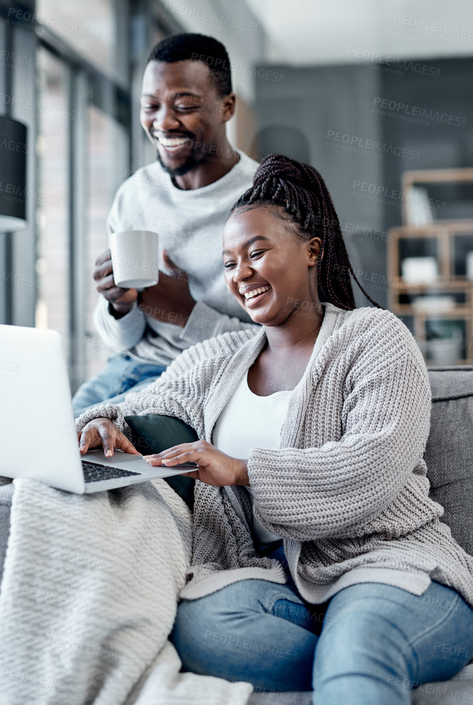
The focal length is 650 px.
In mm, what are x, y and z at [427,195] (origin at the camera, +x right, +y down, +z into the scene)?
(1293, -1065, 4410)

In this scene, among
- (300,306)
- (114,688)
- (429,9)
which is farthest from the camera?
(429,9)

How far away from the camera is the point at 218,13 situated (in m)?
4.25

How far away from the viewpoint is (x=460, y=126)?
432 centimetres

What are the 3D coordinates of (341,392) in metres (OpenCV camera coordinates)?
(0.19, 0.07, 1.17)

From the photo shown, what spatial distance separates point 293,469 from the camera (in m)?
1.03

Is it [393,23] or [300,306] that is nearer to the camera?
[300,306]

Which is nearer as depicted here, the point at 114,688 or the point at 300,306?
the point at 114,688

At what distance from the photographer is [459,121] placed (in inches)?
170

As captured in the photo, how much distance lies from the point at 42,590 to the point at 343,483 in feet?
1.53

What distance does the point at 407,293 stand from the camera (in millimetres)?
4445

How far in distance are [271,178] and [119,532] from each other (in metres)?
0.79

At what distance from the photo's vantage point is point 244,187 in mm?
1799

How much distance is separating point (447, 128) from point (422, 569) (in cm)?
399

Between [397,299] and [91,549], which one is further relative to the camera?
[397,299]

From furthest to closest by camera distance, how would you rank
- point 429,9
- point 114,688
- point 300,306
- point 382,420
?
point 429,9 > point 300,306 > point 382,420 > point 114,688

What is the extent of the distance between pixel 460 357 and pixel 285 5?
2530 mm

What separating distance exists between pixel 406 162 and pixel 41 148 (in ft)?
8.19

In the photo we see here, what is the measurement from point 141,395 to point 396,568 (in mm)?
667

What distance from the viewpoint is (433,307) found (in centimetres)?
440

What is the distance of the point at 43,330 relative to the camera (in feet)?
2.83

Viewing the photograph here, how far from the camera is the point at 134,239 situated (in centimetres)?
147

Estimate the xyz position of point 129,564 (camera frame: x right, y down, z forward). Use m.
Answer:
(-0.15, 0.30, 0.92)
